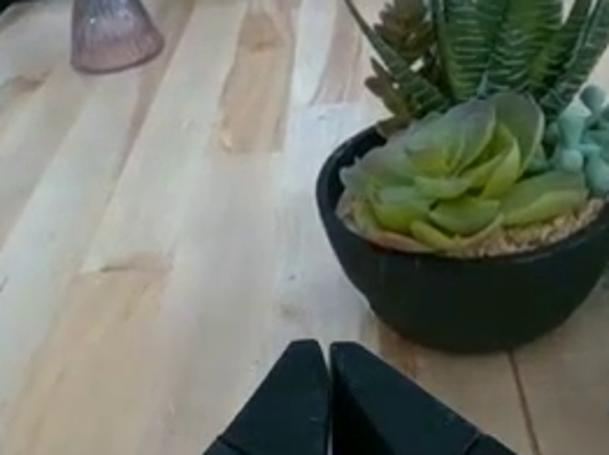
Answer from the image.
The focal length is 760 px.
Ignoring the half of the frame that the plant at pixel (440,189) is missing from, which half remains to look at, left or right? right
To find the plant in a copy of this photo flipped top-to-bottom, should you look on the left or right? right
